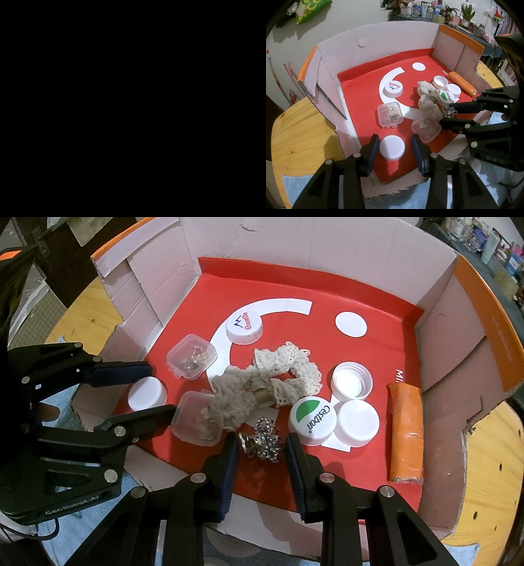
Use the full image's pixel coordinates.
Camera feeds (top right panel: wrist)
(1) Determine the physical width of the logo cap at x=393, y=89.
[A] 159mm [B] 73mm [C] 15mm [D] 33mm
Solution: D
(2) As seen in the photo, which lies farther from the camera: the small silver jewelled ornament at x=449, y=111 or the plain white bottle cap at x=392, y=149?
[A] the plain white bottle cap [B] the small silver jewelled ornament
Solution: B
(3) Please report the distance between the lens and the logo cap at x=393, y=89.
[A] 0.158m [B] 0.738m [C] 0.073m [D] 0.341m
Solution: A
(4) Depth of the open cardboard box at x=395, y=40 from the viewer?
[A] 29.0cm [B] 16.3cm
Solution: B
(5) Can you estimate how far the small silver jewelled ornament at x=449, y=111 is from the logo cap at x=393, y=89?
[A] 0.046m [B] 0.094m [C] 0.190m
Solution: B
